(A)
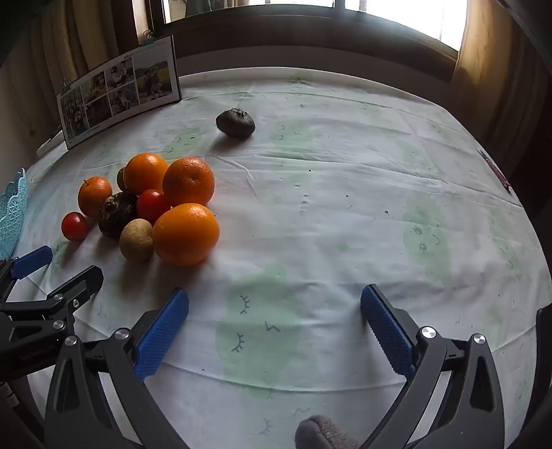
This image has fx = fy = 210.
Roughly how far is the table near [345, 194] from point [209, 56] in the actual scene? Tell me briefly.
Around 71.1 cm.
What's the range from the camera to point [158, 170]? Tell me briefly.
The camera is 14.5 cm from point [158, 170].
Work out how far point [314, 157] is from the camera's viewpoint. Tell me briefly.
Close to 18.5 cm.
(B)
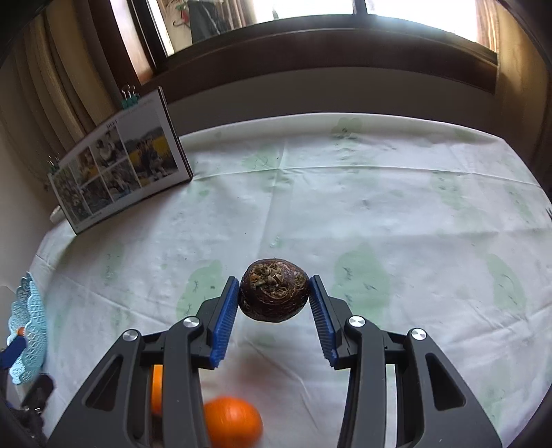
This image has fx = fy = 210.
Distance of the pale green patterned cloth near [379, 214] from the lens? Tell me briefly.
17.3 cm or so.
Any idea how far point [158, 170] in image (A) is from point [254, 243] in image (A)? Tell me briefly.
9.6 cm or so.
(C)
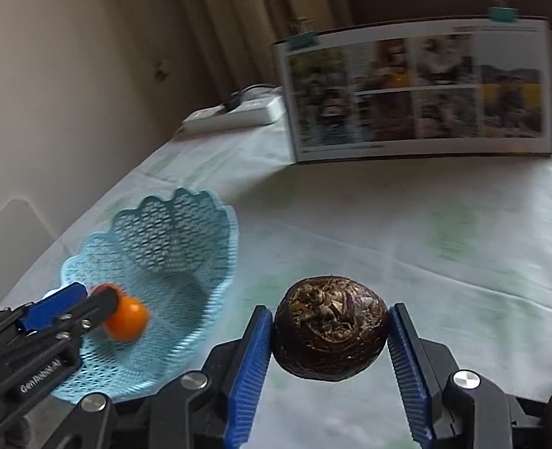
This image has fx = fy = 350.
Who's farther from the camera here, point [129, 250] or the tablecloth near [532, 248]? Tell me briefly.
The more distant is point [129, 250].
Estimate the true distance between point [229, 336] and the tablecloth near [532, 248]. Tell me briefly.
roughly 23.8 cm
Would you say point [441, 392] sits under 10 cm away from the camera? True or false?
true
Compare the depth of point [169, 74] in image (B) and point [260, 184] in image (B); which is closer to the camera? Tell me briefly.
Pretty sure it's point [260, 184] in image (B).
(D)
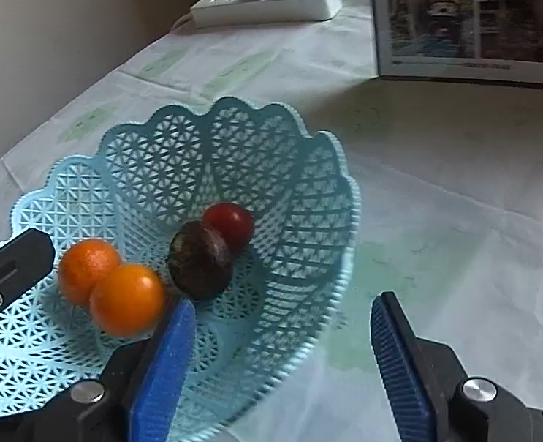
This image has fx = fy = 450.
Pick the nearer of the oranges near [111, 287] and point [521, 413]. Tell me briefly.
Point [521, 413] is closer.
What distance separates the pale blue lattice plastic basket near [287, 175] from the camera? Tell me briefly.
Its depth is about 24.1 cm.
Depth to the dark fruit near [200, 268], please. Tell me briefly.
Roughly 21.9 cm from the viewpoint.
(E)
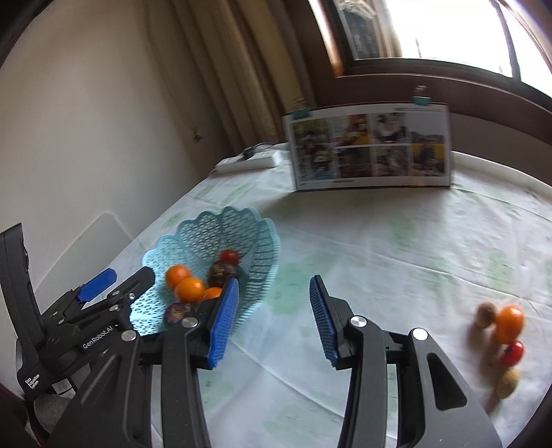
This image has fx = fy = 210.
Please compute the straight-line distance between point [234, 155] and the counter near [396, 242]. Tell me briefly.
It comes to 86.0 cm.
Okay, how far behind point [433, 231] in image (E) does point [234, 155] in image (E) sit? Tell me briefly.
Around 71.8 cm deeper.
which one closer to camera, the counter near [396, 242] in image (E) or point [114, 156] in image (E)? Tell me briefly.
Should be the counter near [396, 242] in image (E).
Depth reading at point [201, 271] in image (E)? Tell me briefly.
Looks like 29.3 cm.
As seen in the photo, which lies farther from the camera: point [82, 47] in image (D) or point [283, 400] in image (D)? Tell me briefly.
Point [82, 47] in image (D), I'd say.
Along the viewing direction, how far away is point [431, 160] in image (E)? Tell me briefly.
It's roughly 26.4 cm from the lens.
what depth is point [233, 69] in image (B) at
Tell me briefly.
Looks like 46.4 cm.
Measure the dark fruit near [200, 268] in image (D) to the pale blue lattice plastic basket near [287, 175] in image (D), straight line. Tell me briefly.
They're about 6.9 cm apart.
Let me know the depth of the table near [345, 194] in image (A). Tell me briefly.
Depth: 15.7 cm.
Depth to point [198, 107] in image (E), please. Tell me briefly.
75.2 cm or so.
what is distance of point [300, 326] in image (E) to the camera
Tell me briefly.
19.6 cm, roughly.
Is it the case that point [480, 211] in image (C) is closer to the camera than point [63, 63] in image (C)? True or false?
true
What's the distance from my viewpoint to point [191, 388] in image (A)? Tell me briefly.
It's 8.2 cm away.
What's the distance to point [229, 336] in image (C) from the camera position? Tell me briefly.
25.1 cm or so.
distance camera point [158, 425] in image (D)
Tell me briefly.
Maybe 8.3 cm.
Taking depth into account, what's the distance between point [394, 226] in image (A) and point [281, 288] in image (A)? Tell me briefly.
They're about 9.4 cm apart.
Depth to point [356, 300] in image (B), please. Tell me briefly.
Its depth is about 13.3 cm.
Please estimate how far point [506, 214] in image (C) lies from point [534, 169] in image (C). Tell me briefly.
It's about 7.6 cm.
